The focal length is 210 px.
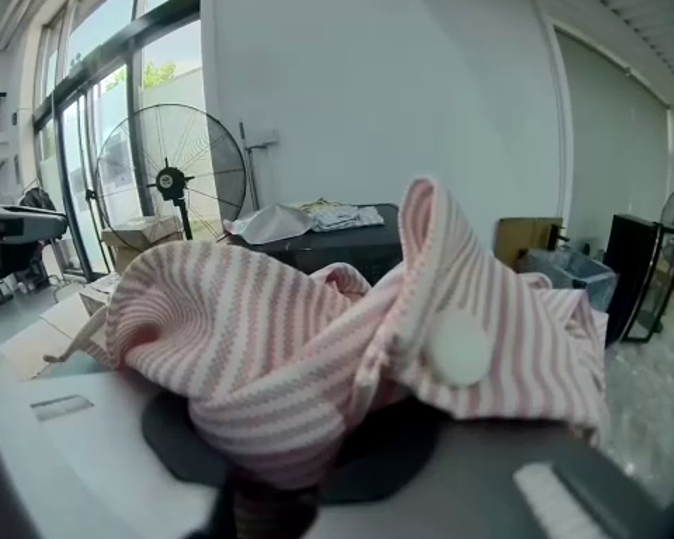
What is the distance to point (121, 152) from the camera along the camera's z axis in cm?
113.8

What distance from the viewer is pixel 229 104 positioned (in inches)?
33.77

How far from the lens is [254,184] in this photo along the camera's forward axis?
3.509 feet

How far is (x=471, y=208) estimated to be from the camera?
115.6 centimetres

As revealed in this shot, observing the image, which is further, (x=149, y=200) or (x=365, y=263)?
(x=149, y=200)

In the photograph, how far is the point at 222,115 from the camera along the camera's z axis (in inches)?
34.72

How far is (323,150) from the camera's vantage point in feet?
3.315

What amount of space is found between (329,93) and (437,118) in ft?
1.953

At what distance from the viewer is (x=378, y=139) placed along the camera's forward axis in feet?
3.258

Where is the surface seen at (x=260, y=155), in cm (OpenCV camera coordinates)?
(-40.6, -62.7, 100.1)

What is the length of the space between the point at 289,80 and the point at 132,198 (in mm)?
1811

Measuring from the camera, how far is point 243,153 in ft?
3.204

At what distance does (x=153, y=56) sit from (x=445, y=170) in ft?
8.196

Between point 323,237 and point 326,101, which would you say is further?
point 326,101

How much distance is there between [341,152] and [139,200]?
1805mm

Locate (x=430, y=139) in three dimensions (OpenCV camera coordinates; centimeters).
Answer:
(52.9, -66.8, 99.6)

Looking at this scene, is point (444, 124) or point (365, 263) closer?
point (365, 263)

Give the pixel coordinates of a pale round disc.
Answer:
[461,347]
